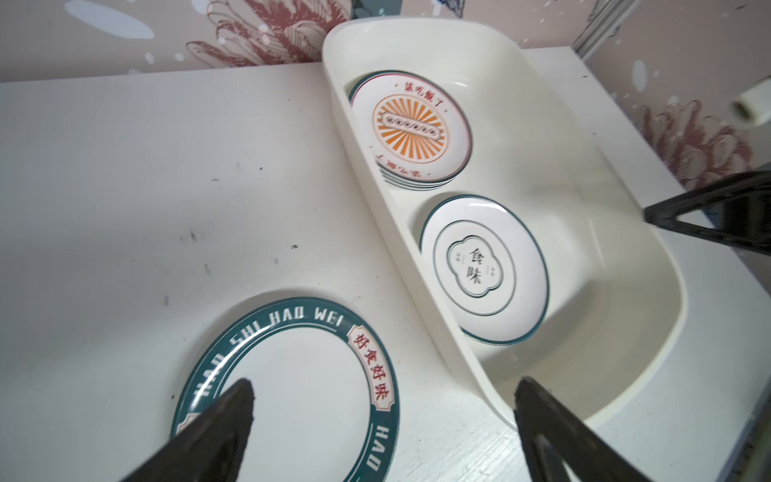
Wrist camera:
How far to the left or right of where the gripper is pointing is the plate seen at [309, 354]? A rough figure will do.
7 cm left
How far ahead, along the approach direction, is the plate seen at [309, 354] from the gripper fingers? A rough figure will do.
Approx. 13 cm
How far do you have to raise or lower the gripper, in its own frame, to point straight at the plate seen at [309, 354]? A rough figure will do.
13 cm down
